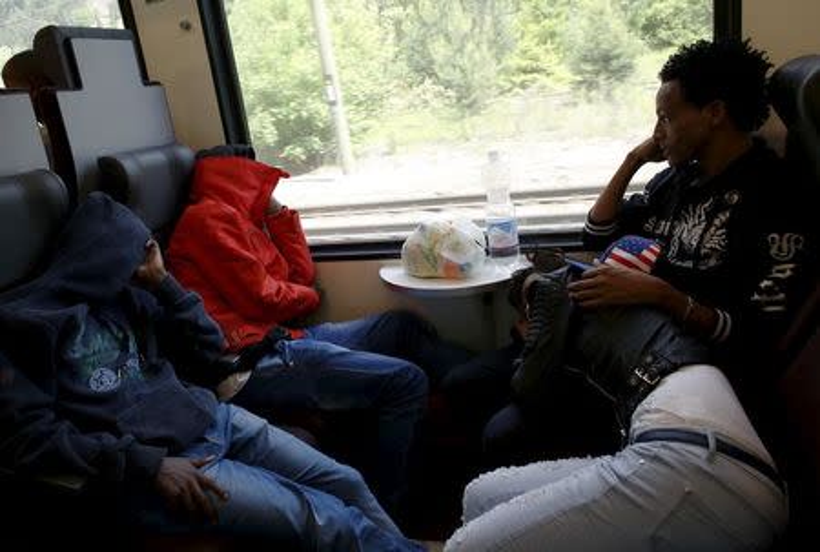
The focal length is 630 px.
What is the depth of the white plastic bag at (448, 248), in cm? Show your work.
Endpoints: (401, 249), (485, 249)
Actual size ≈ 24.0 cm
Size in pixels = 485 - 401 = 84 px
Distance = focal length * actual size / size in pixels = 630 * 24.0 / 84 = 180.0 cm
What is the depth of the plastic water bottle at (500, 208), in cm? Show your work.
Endpoints: (493, 149), (505, 265)
Actual size ≈ 36.3 cm
Size in pixels = sqrt((505 - 493)^2 + (265 - 149)^2) = 117 px
Distance = focal length * actual size / size in pixels = 630 * 36.3 / 117 = 195.5 cm
